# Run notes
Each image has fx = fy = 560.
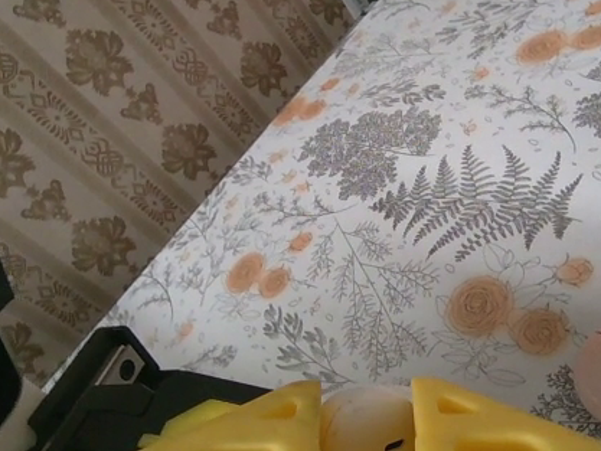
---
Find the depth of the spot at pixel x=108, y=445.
13.7 cm
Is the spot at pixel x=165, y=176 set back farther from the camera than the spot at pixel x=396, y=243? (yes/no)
yes
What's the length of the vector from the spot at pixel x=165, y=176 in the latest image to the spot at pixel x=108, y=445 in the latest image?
55.0 cm
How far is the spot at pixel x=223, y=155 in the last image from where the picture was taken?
70.1 cm
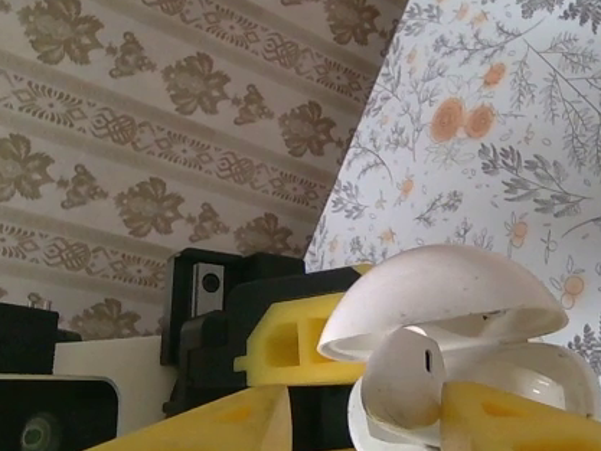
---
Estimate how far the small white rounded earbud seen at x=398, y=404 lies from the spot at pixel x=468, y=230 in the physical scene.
33.1 cm
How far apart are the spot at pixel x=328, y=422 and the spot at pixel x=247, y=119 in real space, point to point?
51.7 cm
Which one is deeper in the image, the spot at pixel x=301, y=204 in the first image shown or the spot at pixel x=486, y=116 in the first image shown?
the spot at pixel x=301, y=204 in the first image shown
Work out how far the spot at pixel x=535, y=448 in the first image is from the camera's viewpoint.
6.9 cm
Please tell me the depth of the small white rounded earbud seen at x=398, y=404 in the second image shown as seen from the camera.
9.3 cm
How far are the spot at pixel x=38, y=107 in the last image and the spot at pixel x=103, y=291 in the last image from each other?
20.3 cm
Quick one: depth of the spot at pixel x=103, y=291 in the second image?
63.4 cm
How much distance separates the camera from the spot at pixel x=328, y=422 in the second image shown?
15.3 cm
